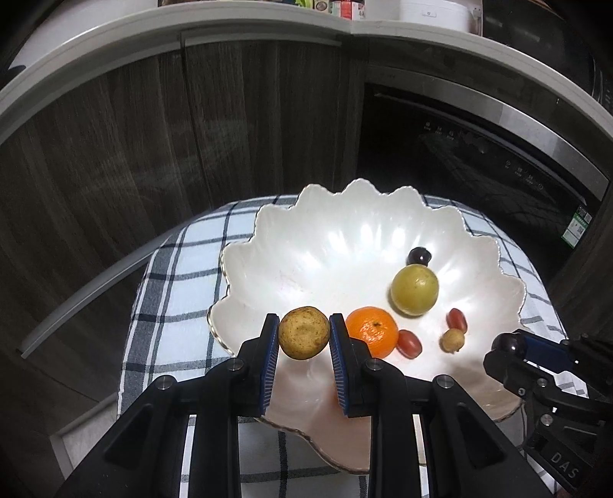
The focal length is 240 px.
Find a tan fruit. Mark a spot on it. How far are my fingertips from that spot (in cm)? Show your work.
Where the fingertips would meet: at (303, 322), depth ≈ 13.1 cm
Tan fruit: at (305, 327), depth ≈ 10.4 cm
Ahead = object depth - fingertip depth = 10.4 - 13.1 = -2.7 cm
Right of the fingertips ≈ 0.1 cm
Down from the fingertips ≈ -0.4 cm
Distance = √(ahead² + right² + down²) = √((-2.7)² + 0.1² + (-0.4)²) = 2.7 cm
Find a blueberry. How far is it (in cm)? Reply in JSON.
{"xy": [420, 254], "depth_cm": 23.9}
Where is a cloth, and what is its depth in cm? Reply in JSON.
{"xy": [171, 339], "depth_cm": 19.4}
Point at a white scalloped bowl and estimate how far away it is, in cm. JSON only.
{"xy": [333, 253], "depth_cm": 26.1}
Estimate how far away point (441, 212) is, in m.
0.24
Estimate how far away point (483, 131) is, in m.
0.30
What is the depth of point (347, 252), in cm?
26.5
